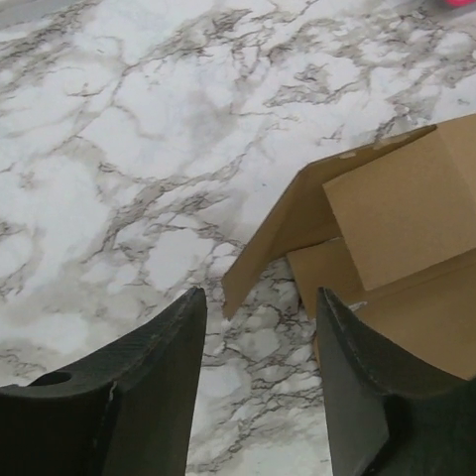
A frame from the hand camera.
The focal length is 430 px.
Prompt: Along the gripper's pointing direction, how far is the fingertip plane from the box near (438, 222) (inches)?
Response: It's 1.7 in.

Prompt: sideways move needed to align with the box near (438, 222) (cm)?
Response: It comes to 7.6 cm to the right.

